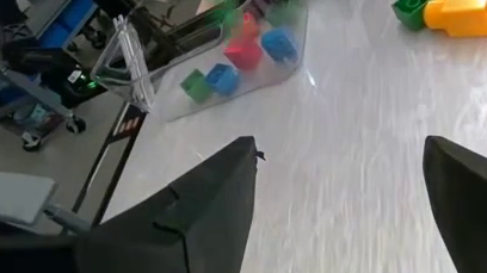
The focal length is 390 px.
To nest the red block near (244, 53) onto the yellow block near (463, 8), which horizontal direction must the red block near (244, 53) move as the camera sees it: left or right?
right
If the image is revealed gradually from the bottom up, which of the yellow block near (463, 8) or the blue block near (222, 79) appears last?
the yellow block
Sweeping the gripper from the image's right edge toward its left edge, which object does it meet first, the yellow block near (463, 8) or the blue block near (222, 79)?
the yellow block
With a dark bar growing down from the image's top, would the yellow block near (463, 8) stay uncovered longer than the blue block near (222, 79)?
no
